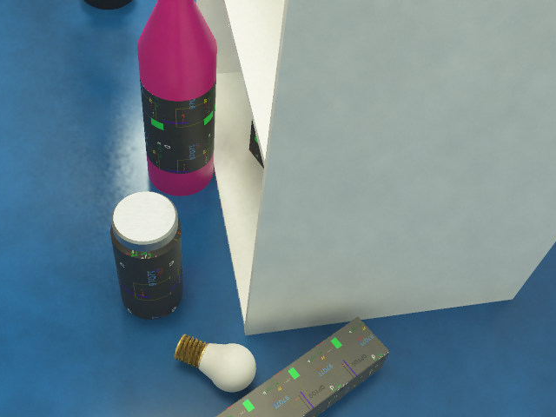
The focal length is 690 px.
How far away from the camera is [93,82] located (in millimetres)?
877

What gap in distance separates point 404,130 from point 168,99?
10.64 inches

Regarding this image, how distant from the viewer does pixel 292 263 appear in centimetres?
59.1

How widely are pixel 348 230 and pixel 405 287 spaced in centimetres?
13.4

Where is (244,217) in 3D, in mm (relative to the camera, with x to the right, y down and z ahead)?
(-37, 10, 763)

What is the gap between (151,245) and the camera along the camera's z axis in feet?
1.903

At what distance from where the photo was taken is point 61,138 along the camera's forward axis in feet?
2.676

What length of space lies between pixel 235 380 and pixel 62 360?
0.561 ft

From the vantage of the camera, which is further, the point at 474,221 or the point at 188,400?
the point at 188,400

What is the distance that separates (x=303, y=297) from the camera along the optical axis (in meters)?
0.645

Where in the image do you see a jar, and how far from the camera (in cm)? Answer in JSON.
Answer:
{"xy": [148, 254], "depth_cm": 59.0}

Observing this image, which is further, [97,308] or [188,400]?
[97,308]

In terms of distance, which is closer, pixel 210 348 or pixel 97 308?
pixel 210 348

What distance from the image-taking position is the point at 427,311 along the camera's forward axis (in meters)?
0.723

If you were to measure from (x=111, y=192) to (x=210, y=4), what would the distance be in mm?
249

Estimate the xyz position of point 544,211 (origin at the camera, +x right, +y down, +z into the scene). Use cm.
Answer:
(23.0, 0.3, 60.5)

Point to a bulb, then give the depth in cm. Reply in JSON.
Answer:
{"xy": [219, 362], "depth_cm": 62.3}

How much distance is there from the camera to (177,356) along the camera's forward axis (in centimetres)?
64.3

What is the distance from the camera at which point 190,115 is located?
68.2cm
